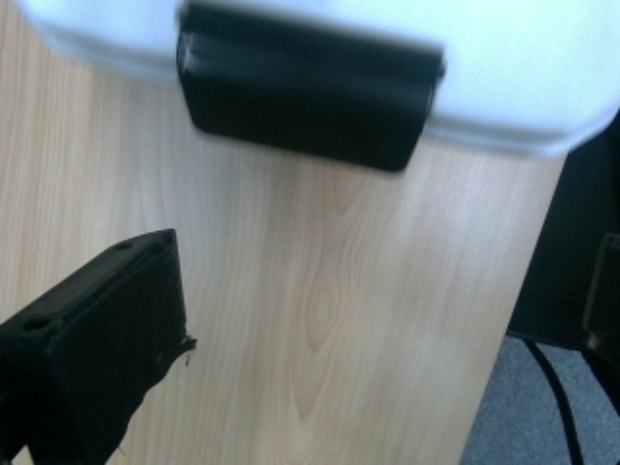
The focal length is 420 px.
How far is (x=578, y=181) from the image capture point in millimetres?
309

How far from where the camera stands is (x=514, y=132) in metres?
0.116

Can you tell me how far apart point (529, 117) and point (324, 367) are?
229 millimetres

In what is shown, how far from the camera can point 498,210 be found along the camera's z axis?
0.839ft

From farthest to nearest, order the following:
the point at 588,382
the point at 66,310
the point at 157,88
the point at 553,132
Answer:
the point at 588,382
the point at 157,88
the point at 553,132
the point at 66,310

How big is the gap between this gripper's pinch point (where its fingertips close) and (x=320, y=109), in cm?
4.4

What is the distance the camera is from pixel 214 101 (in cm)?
12.1

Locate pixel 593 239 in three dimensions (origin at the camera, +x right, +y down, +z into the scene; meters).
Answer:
(0.233, 0.006, 0.325)

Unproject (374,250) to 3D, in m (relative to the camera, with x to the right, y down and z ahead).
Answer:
(0.043, 0.012, 0.272)

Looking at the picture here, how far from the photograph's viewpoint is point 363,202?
0.868ft

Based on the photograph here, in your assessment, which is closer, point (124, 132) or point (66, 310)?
point (66, 310)

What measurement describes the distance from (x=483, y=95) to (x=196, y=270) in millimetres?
224

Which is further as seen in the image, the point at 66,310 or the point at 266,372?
the point at 266,372

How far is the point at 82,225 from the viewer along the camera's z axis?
291 millimetres

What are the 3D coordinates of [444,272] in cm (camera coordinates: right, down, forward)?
(8.9, 2.6, 27.0)

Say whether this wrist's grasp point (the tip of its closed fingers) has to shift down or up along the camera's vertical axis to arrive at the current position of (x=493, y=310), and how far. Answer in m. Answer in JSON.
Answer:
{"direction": "down", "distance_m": 0.045}

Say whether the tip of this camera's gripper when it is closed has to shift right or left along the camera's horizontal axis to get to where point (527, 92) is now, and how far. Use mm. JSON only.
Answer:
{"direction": "right", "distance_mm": 41}

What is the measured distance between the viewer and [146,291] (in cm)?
8.0

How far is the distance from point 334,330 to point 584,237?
22.0 centimetres

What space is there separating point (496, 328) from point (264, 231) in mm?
169

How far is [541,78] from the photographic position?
0.109 m

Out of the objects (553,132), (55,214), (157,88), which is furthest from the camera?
(55,214)

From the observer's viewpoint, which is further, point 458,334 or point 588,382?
point 588,382

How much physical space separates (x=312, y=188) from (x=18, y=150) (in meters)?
0.190

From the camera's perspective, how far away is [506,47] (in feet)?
0.356

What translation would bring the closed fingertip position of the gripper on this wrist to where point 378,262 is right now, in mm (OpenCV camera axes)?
(26, 12, 161)
